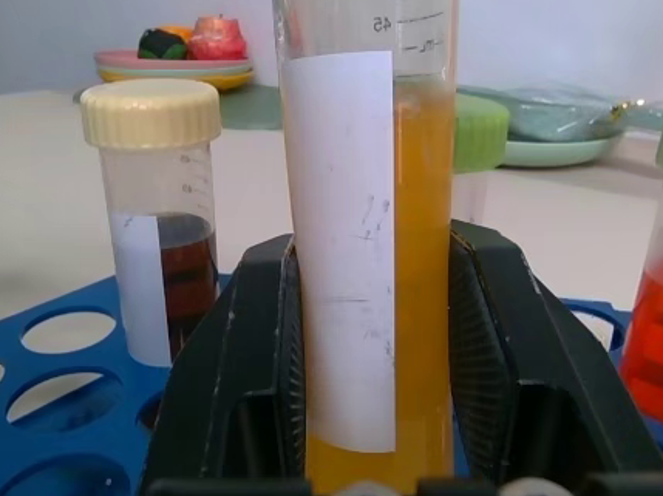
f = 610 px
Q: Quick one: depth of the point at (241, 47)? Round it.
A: It's about 30 in away.
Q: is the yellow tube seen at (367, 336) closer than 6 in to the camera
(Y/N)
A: Y
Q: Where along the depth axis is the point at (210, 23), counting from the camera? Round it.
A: That's 30 in.
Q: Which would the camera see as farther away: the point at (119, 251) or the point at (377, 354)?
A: Farther: the point at (119, 251)
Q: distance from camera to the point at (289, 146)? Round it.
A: It's roughly 3 in from the lens.
